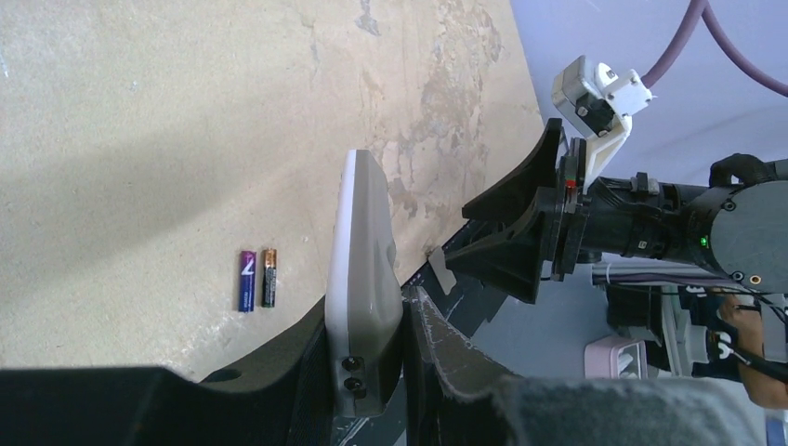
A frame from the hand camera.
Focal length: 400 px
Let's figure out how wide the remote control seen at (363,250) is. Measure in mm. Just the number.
22
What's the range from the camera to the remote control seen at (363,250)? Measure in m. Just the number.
0.125
